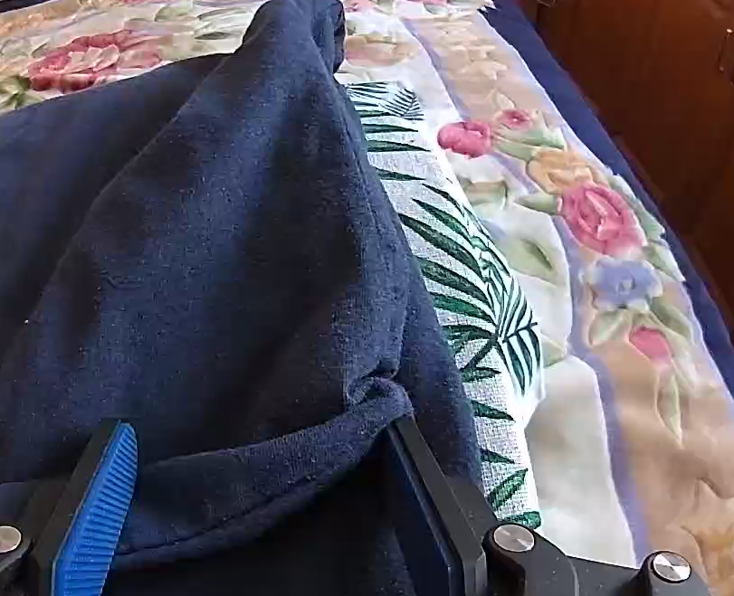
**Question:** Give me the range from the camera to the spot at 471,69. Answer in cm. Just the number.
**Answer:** 79.4

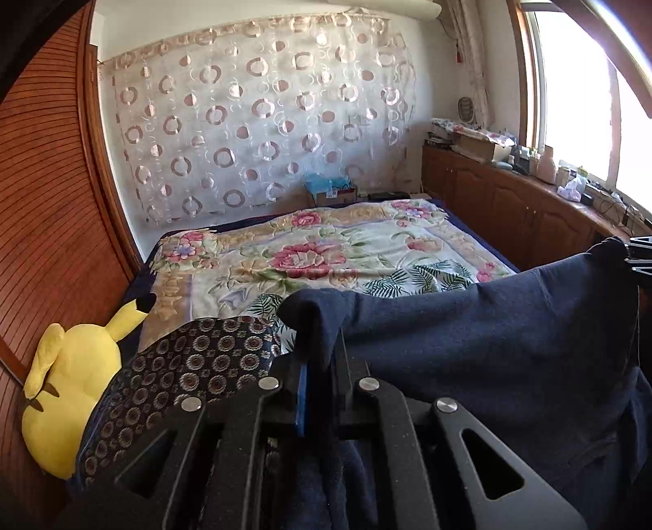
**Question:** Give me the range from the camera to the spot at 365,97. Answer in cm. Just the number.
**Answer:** 143.5

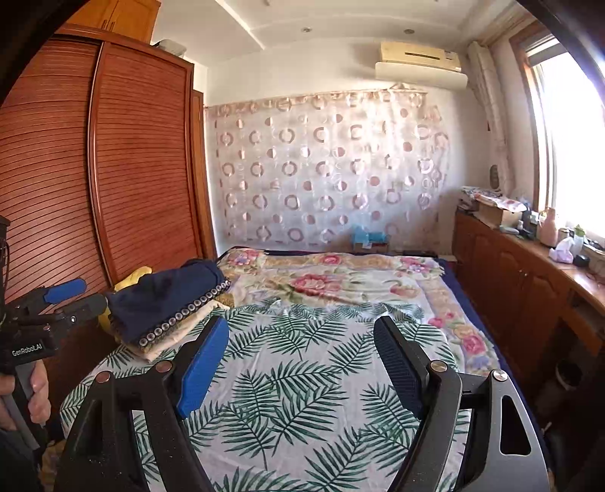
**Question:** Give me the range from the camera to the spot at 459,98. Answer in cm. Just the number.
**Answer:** 140.3

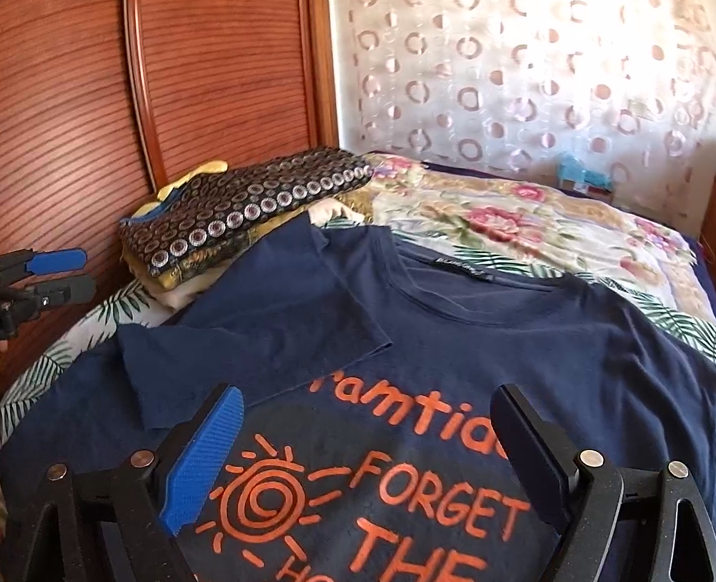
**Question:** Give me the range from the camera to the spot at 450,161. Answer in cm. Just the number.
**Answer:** 191.3

